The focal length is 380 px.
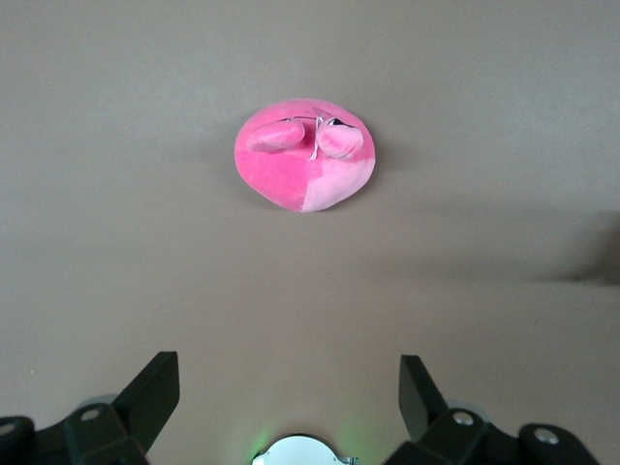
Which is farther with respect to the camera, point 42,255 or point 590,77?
point 42,255

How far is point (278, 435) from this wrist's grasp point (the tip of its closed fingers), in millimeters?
589

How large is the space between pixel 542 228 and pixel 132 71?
64.8cm

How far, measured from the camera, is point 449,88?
20.41 inches

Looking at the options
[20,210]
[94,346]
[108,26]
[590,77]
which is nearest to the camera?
[590,77]

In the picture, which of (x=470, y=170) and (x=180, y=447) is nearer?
(x=470, y=170)

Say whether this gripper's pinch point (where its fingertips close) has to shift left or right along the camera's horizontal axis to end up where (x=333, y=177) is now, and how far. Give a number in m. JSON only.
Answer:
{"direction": "right", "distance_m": 0.035}

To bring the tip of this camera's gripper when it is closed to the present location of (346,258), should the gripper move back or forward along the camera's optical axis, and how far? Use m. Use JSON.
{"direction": "forward", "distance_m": 0.422}

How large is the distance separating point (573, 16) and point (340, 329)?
21.45 inches

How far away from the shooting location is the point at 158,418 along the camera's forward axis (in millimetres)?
134

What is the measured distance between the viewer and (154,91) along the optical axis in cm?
55.5

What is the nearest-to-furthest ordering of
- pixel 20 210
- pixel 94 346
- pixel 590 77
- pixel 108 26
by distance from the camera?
pixel 590 77 < pixel 108 26 < pixel 20 210 < pixel 94 346

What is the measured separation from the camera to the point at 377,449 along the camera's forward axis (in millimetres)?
660

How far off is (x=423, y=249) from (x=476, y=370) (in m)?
0.225

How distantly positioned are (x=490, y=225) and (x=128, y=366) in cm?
65.4

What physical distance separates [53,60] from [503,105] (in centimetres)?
66.0

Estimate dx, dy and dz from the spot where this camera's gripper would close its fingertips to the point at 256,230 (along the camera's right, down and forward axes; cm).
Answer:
(-7.8, -7.2, 42.4)

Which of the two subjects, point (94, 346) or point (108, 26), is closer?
point (108, 26)

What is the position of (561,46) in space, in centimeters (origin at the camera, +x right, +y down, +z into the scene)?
(33.1, -25.4, 49.6)

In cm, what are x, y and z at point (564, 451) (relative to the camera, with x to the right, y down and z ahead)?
(6.2, 5.3, 9.1)

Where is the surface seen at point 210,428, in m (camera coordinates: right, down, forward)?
(-0.187, 0.351, 0.681)

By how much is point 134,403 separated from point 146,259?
54.6cm

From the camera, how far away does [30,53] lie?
22.04 inches

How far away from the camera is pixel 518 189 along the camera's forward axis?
0.540 meters

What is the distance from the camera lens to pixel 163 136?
1.866 ft

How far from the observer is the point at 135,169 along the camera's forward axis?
58.4cm

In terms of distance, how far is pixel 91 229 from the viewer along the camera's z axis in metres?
0.613
